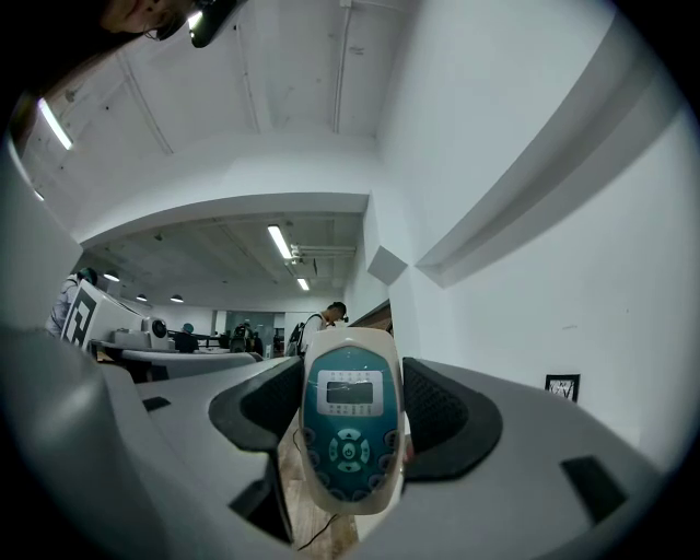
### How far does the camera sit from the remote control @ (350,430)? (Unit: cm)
6.3 centimeters.

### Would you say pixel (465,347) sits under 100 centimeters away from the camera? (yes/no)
Yes.

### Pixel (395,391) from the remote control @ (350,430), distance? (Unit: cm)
3.0 centimeters.

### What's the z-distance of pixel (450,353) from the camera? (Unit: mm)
747 millimeters.

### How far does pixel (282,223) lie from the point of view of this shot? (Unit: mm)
2746 millimeters.

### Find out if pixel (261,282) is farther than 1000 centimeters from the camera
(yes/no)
No.

